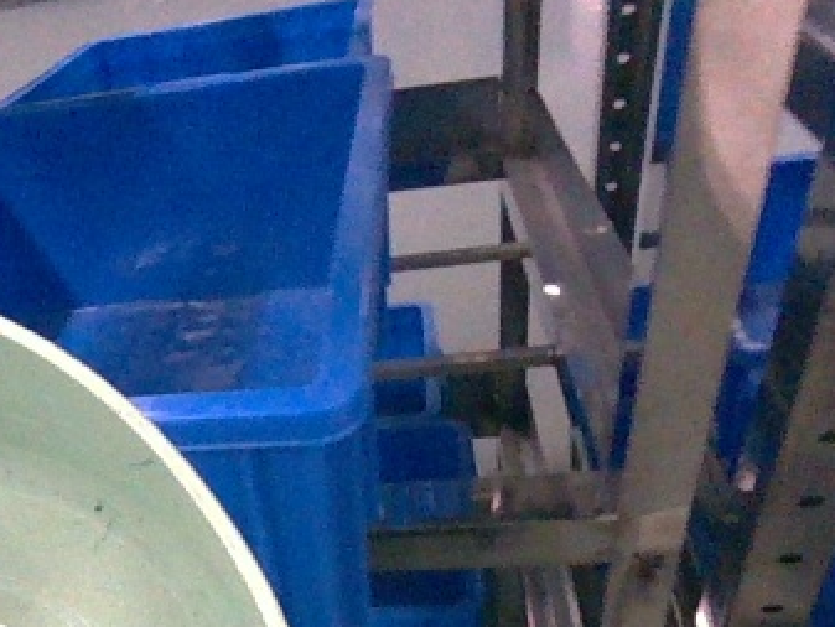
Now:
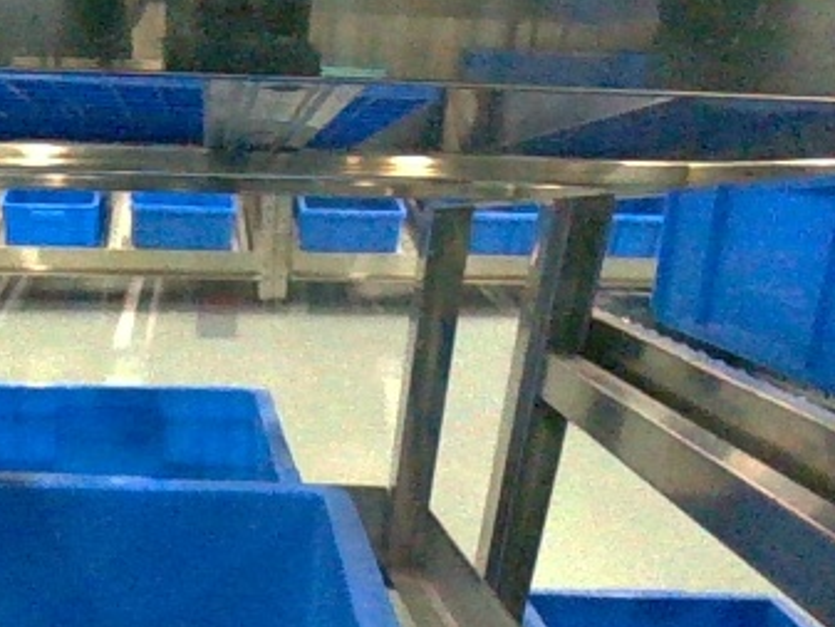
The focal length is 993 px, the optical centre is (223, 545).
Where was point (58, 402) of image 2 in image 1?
[182, 42]
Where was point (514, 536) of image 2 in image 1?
[622, 104]
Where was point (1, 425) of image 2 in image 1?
[138, 74]
